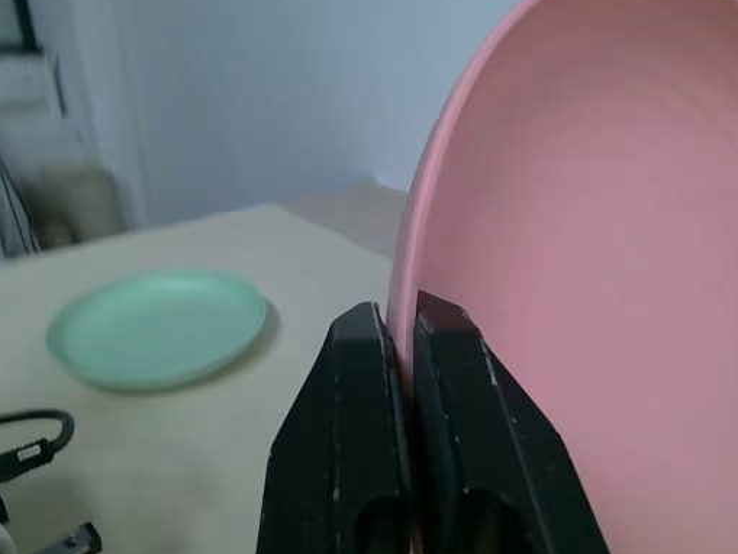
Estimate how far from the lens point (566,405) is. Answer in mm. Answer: Roughly 127 millimetres
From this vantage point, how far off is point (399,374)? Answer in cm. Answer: Roughly 7.8 centimetres
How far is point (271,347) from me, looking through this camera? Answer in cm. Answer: Roughly 51.2 centimetres
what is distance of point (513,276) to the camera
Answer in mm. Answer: Roughly 125 millimetres
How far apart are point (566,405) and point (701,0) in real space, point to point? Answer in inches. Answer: Roughly 4.0 inches
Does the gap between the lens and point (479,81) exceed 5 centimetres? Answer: Yes
